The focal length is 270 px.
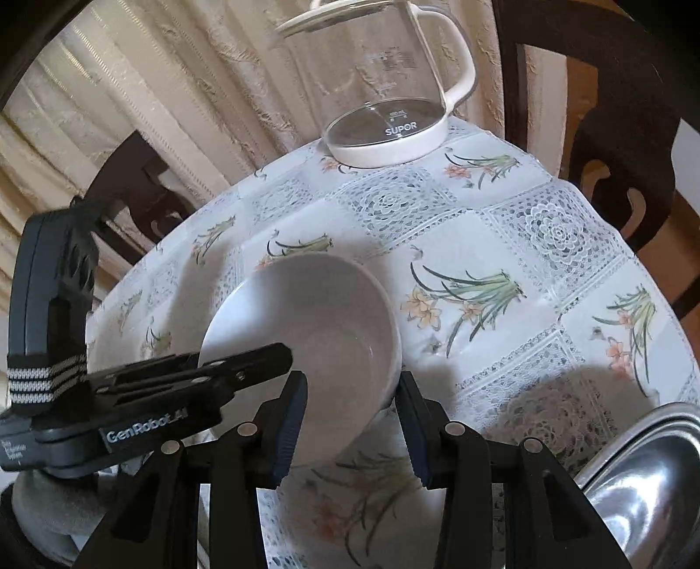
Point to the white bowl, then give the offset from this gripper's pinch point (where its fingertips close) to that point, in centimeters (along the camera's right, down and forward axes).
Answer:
[315,333], offset (-2.4, -2.1, 3.7)

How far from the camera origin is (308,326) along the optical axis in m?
0.166

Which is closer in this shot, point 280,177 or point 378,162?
point 378,162

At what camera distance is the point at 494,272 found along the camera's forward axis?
0.526 feet

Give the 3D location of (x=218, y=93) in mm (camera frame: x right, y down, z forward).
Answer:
(-255, -409, 345)

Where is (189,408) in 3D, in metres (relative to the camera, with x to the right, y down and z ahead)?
(-0.059, 0.036, 0.080)

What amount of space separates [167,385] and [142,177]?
0.659 metres

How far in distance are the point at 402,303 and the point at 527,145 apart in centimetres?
36.6

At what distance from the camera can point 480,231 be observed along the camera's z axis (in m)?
0.178

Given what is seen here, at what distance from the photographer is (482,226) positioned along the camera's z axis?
7.08 inches

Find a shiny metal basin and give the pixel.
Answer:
[648,482]

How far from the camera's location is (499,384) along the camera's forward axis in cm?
12.9

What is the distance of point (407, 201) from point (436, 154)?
8.2cm

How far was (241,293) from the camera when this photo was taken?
0.151 m

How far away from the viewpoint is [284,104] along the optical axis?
17.36 inches

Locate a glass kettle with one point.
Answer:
(385, 88)

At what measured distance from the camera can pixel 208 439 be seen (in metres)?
0.170

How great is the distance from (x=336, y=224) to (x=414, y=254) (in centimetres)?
8.1

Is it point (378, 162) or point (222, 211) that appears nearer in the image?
point (378, 162)

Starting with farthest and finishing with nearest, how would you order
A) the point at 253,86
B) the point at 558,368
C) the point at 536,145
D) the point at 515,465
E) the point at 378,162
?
the point at 536,145
the point at 253,86
the point at 378,162
the point at 558,368
the point at 515,465
